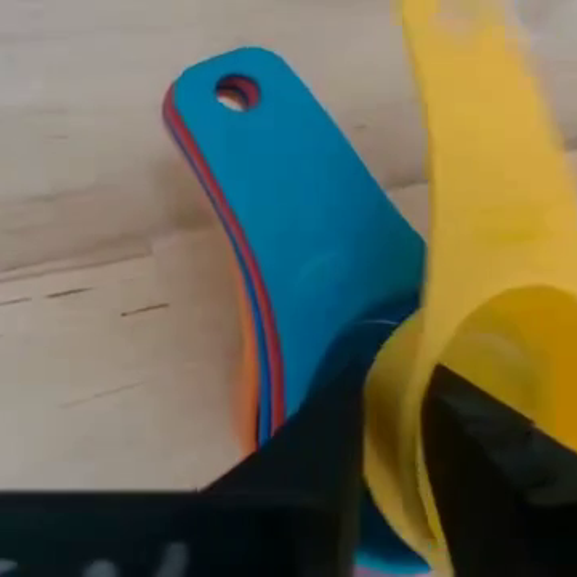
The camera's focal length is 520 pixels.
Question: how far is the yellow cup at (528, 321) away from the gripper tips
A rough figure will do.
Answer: 3 centimetres

